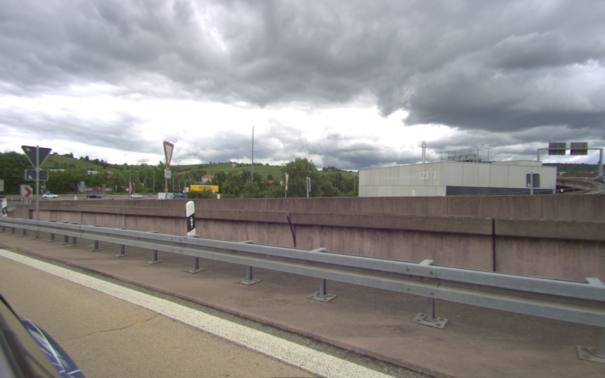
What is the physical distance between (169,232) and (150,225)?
0.84 m

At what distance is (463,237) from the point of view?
12.9 ft

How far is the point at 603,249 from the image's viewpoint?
10.3 ft

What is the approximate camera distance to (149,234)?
8209 millimetres

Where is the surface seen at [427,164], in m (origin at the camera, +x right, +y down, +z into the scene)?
(22.71, -3.93, 55.11)

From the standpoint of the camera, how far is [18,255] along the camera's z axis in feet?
25.8

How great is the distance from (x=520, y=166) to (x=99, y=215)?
62.9 metres

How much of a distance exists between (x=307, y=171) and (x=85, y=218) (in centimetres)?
6779

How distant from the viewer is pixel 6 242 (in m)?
9.85

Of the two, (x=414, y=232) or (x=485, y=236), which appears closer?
(x=485, y=236)

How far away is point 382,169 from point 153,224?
67.7m

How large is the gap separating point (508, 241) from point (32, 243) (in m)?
11.6

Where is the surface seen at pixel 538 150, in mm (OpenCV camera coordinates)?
(54040, -8292, 70656)

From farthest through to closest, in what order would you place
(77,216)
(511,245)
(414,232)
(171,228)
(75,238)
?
(77,216) > (75,238) > (171,228) > (414,232) > (511,245)

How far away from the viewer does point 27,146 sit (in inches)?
404

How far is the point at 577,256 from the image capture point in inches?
129

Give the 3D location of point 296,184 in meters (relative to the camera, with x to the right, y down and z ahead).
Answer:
(-0.34, -0.94, 76.78)

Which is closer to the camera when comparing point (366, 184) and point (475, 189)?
point (475, 189)

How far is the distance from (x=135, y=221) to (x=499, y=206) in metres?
11.0

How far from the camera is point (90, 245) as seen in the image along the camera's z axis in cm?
868

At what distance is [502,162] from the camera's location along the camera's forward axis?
218ft

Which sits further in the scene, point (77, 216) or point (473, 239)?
point (77, 216)

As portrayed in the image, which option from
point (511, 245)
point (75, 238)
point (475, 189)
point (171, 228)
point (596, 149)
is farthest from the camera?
point (596, 149)
